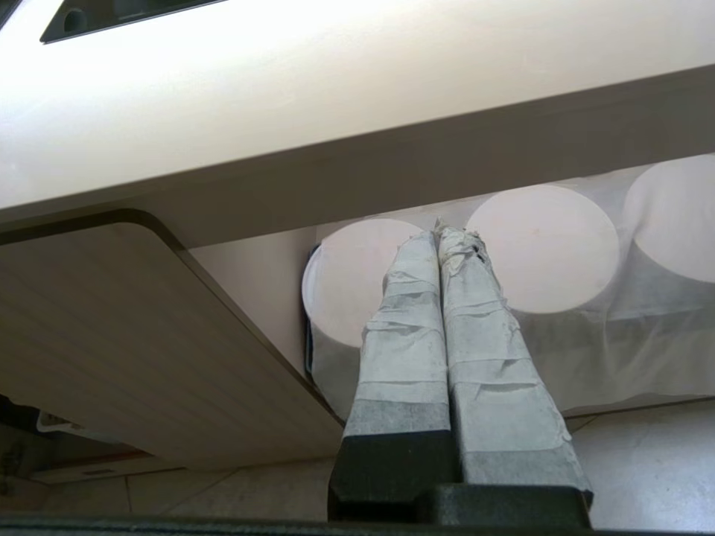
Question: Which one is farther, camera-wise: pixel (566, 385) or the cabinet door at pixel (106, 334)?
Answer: pixel (566, 385)

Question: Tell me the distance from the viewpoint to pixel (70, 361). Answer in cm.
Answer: 64.8

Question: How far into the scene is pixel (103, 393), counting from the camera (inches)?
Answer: 29.2

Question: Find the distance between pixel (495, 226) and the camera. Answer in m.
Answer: 0.789

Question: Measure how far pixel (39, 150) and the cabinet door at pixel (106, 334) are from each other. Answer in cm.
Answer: 23.4

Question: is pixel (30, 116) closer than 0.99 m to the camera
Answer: yep

